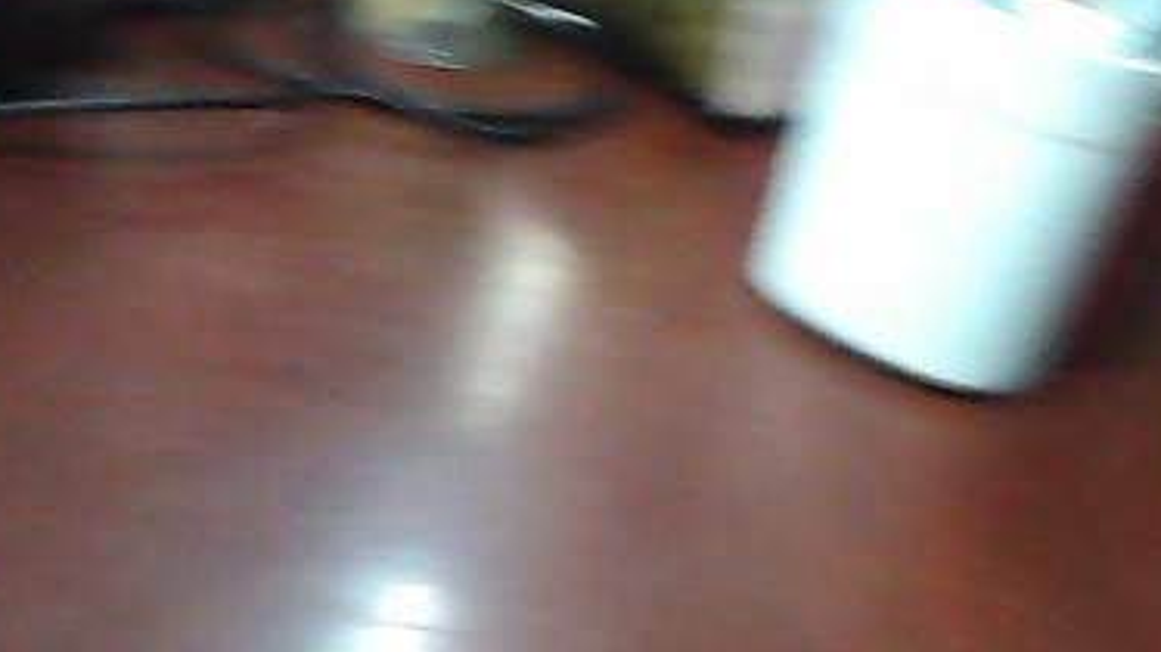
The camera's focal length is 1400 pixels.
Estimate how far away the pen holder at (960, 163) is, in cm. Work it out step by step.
Real size ≈ 9.0 cm
Edge pixels: (806, 104), (1105, 241)
Size in the image = √((1105 − 806)² + (241 − 104)²) = 329 px
Distance = focal length × real size / size in the image = 1400 × 9.0 / 329 = 38.3 cm
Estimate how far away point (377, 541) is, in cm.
28.8
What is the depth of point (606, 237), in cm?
41.7
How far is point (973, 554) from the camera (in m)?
0.34
